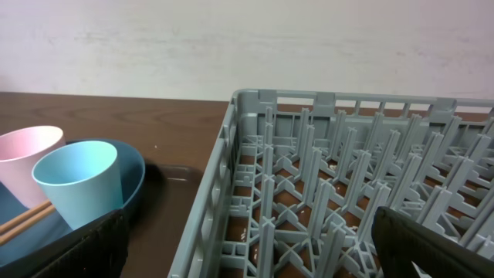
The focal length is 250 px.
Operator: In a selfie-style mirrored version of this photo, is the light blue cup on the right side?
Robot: yes
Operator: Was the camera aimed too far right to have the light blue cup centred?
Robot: yes
